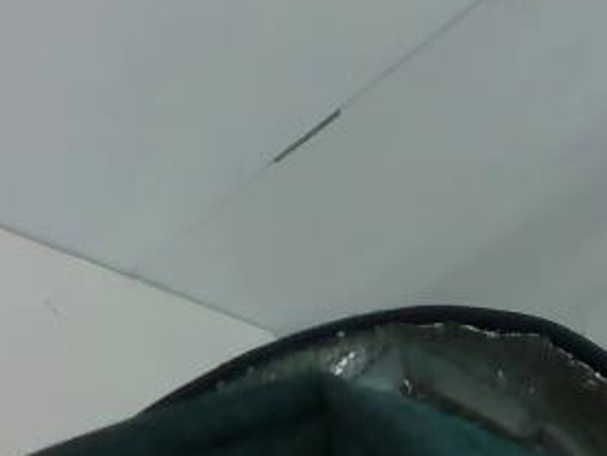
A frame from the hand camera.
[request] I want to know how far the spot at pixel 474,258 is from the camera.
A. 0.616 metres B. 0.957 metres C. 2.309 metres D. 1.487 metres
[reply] B.
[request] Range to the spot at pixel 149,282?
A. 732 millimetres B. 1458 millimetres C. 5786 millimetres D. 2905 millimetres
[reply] A.
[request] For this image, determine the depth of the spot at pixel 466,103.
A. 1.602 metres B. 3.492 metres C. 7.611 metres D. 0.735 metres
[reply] D.
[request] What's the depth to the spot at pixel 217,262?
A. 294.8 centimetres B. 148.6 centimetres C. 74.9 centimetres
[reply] C.
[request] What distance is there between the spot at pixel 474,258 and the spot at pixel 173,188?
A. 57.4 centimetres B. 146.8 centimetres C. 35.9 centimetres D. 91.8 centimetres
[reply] C.
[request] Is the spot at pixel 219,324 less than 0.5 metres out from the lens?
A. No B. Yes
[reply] A.
